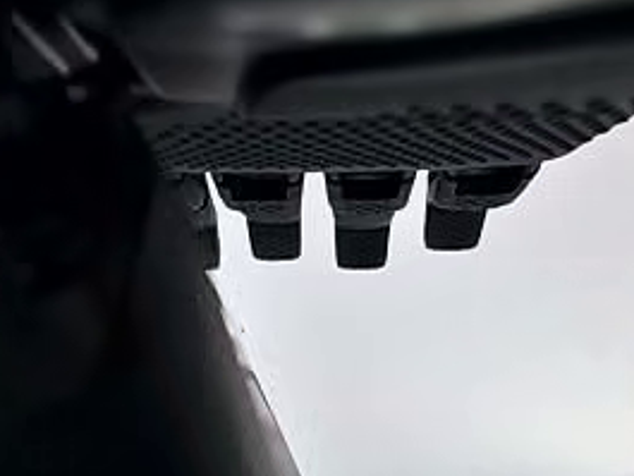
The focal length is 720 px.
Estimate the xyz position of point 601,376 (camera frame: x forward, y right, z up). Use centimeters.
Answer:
(68.3, 27.5, -13.3)

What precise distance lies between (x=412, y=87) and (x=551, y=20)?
0.037ft

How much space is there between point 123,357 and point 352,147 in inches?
1.44

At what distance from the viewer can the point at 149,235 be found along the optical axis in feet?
0.200

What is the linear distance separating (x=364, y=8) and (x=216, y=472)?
0.131 ft

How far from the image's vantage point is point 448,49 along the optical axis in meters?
0.058

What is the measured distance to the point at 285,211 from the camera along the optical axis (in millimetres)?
127

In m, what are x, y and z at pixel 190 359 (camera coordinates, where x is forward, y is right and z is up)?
(0.063, -0.011, -0.011)

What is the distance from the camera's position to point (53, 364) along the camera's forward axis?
0.057 m

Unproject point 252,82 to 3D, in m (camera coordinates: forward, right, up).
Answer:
(0.061, -0.005, 0.012)

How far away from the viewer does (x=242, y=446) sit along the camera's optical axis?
0.220 feet

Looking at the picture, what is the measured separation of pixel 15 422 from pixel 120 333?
0.036 feet

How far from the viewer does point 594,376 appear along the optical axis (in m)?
0.685

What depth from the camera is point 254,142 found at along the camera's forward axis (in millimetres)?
75

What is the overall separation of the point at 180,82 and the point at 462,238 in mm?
115

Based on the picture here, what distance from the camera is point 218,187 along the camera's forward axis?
0.107m

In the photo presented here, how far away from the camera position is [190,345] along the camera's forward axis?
0.208 ft
